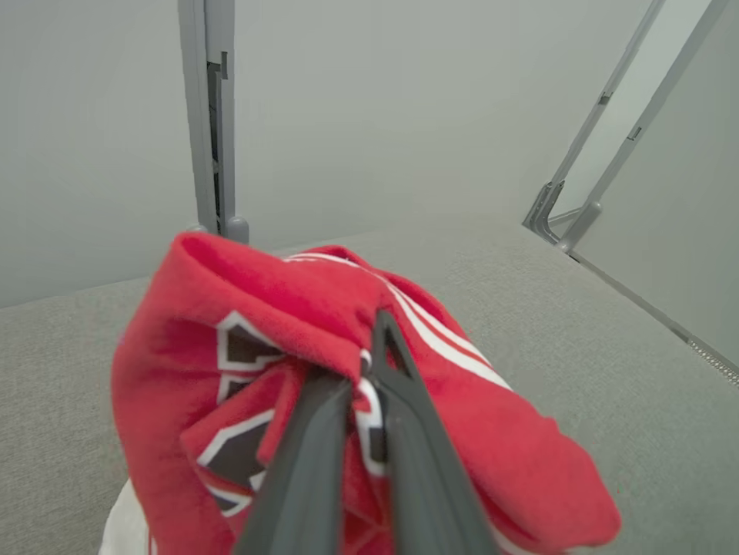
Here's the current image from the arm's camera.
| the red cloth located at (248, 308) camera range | 78mm |
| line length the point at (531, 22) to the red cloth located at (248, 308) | 921mm |
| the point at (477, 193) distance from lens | 1030mm |
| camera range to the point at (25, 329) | 299mm |
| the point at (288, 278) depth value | 85mm |
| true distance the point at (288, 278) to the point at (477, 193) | 1021mm |
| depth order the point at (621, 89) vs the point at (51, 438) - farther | the point at (621, 89) |
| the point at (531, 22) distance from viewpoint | 757mm |
